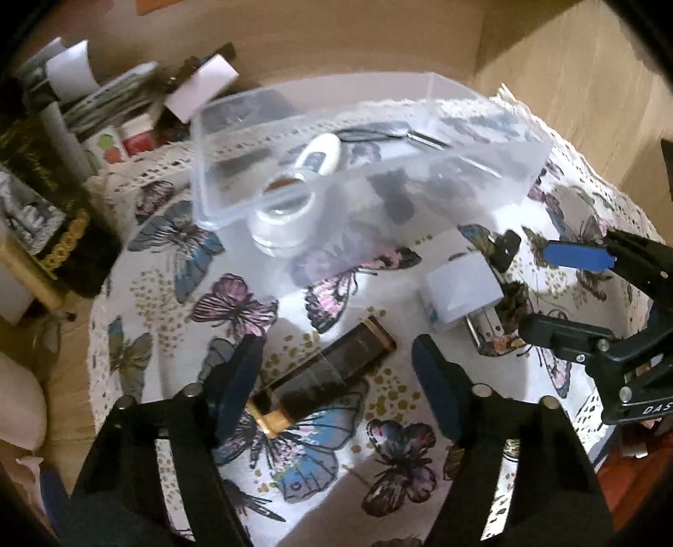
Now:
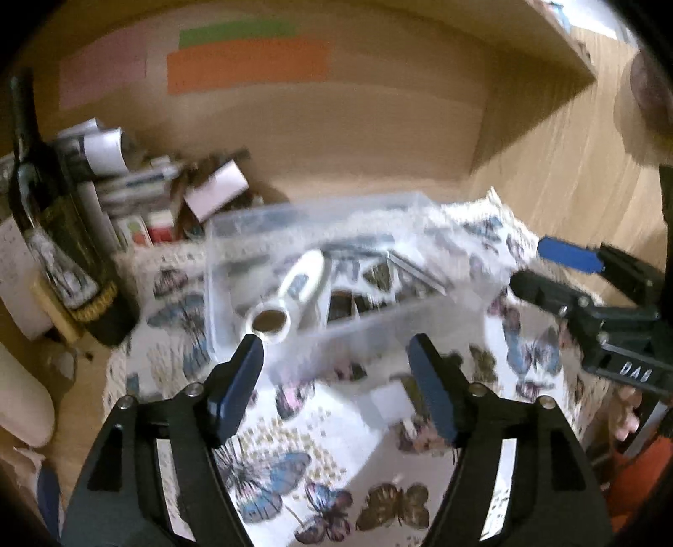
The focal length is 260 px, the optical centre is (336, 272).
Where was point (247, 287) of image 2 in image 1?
[247, 182]
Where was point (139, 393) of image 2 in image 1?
[124, 338]
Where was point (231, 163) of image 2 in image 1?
[216, 56]
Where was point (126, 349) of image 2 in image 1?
[106, 291]
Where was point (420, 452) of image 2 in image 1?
[503, 353]
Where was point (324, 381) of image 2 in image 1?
[367, 271]
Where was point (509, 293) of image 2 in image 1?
[543, 182]
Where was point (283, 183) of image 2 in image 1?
[277, 81]
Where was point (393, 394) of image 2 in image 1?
[471, 269]
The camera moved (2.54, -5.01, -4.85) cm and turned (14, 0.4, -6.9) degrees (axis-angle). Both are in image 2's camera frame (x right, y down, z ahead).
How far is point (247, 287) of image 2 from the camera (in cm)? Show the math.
Same point in image 1: (247, 182)
Lens distortion: too large to triangulate
Depth ≈ 26.8 cm
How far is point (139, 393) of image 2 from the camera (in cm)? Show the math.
Same point in image 1: (124, 338)
Lens distortion: too large to triangulate
Depth ≈ 16.1 cm
